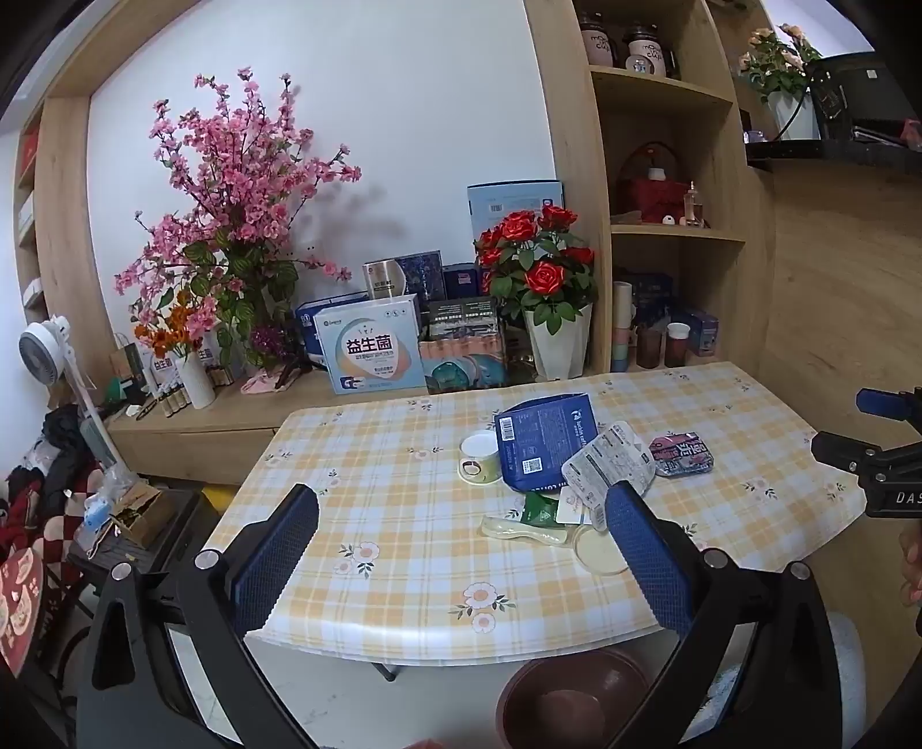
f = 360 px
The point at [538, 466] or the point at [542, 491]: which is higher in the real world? The point at [538, 466] is higher.
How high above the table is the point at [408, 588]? Its height is 0mm.
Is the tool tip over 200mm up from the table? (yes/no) yes
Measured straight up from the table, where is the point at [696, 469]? It's 19mm up.
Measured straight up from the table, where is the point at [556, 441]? It's 72mm up.
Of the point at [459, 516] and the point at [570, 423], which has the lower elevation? It's the point at [459, 516].
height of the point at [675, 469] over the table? It's 23mm up.
